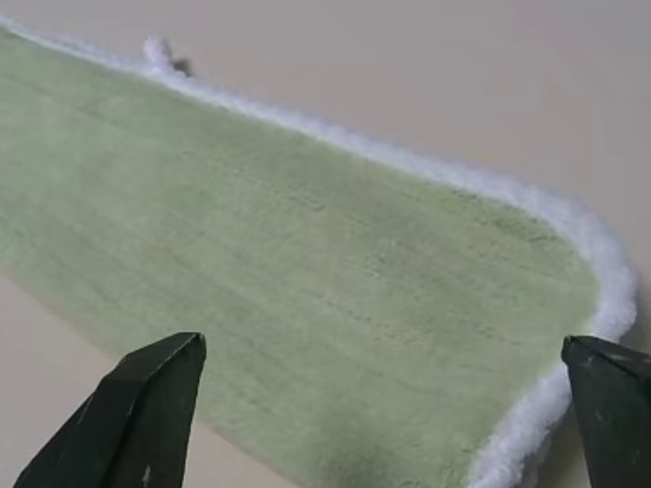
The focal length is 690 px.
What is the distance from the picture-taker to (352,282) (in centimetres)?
19.1

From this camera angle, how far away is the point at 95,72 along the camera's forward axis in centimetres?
28.3

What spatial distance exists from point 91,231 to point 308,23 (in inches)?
4.75

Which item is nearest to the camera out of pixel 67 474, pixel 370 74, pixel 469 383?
pixel 67 474

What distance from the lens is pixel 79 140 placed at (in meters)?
0.259

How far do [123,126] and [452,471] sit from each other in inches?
6.83

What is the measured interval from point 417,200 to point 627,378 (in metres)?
0.109

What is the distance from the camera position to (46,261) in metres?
0.225

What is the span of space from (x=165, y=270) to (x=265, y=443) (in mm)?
67

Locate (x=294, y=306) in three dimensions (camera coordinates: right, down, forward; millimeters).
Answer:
(-8, 18, 191)

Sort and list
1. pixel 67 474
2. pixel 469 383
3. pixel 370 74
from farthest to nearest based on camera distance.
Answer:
pixel 370 74, pixel 469 383, pixel 67 474

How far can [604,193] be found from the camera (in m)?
0.195

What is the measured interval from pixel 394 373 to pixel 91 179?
0.440 ft

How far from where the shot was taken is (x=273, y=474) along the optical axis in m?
0.165

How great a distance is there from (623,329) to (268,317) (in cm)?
9.0

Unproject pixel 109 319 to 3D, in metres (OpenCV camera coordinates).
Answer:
(-0.065, 0.023, 0.204)

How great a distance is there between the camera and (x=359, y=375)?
17.4 centimetres

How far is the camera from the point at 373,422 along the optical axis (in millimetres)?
165

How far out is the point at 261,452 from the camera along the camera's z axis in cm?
16.9

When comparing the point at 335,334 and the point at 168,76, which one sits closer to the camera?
the point at 335,334

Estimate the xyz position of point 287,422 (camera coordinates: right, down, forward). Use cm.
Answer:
(-0.9, 4.5, 17.2)

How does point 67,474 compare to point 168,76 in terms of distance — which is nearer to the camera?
point 67,474

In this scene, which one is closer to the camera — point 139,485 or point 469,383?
point 139,485
